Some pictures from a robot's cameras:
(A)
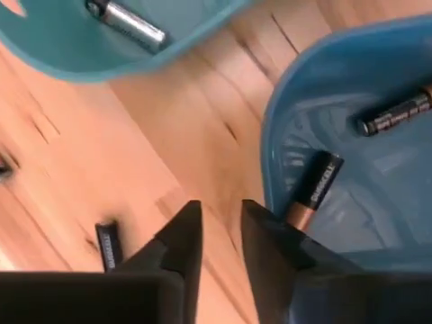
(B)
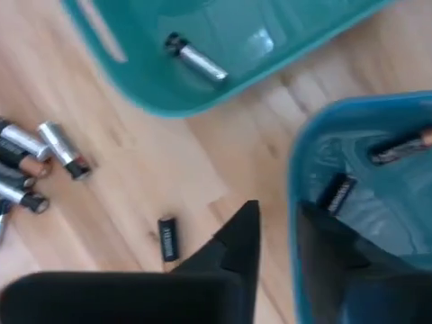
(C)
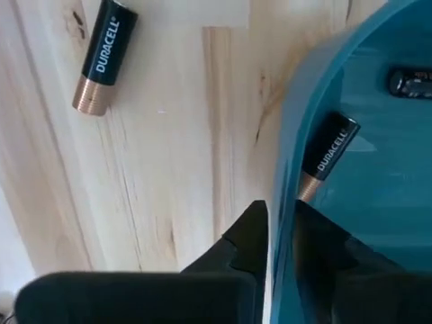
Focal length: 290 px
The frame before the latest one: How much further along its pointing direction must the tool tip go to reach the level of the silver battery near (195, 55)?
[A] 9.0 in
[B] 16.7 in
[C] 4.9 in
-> C
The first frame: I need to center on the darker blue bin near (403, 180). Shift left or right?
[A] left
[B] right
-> B
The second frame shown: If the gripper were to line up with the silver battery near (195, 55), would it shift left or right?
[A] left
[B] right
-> A
